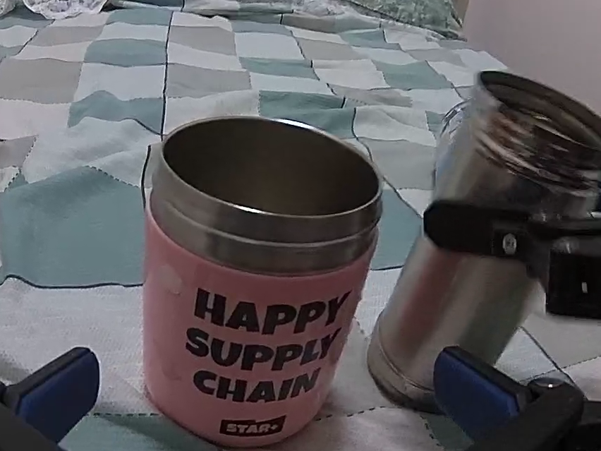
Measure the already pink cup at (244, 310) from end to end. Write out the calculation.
Real size ~ 12.9 cm
Edges: (218, 443), (282, 121)
Size in pixels = sqrt((282 - 218)**2 + (443 - 121)**2) = 328 px
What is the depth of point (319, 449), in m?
0.205
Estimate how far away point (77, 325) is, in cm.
24.2
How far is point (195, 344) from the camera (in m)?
0.171
